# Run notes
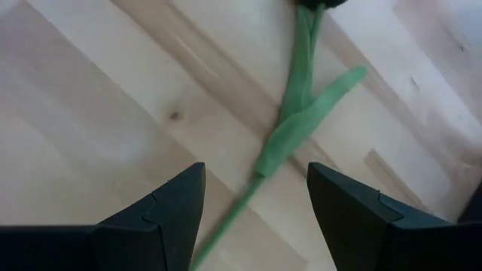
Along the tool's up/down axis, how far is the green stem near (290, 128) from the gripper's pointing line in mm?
4 mm up
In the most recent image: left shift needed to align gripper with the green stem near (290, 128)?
No
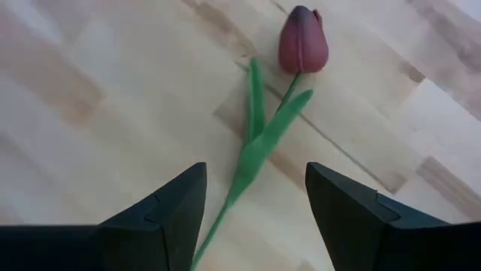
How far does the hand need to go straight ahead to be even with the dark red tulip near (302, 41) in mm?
~85 mm
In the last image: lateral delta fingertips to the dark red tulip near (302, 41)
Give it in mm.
33 mm right
